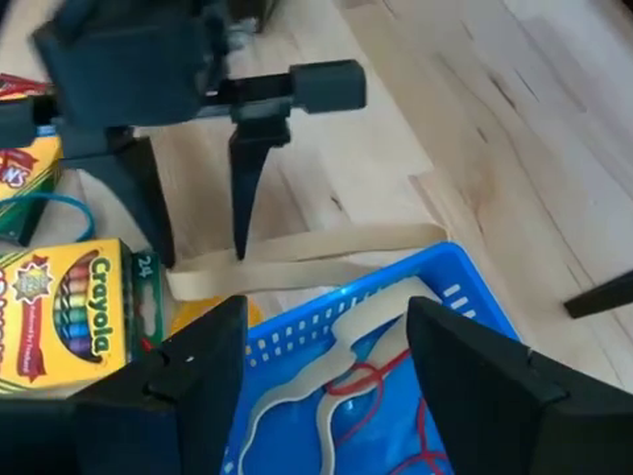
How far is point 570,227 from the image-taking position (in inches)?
11.66

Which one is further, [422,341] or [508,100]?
[508,100]

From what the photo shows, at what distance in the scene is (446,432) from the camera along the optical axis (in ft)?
0.29

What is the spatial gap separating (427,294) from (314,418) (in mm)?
91

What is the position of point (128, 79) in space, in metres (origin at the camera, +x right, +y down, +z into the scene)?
(-0.064, -0.053, 0.140)

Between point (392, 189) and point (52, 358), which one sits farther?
point (392, 189)

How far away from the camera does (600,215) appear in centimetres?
30.2

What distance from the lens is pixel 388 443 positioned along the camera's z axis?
0.23m

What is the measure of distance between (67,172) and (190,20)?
19.0 centimetres

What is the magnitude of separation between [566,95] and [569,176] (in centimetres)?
7.2

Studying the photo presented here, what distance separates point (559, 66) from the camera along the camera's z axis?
35.0 centimetres

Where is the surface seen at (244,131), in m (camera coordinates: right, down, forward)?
(-0.034, -0.049, 0.197)

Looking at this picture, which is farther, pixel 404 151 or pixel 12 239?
pixel 404 151

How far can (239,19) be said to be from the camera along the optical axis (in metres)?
0.31

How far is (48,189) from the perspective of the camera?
26.1 centimetres

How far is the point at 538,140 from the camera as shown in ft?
1.05

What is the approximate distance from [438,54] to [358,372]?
0.825ft

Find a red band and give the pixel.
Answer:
(372, 376)
